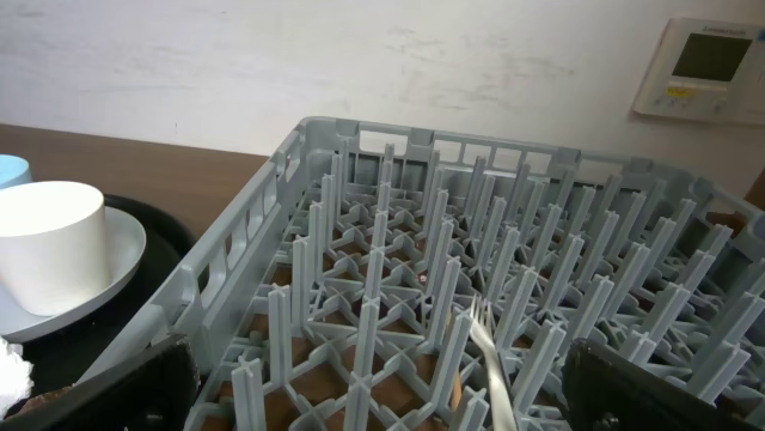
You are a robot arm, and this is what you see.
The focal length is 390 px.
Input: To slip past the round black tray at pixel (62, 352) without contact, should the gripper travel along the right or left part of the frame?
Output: right
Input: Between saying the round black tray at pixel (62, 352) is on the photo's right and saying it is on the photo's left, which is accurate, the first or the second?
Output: the second
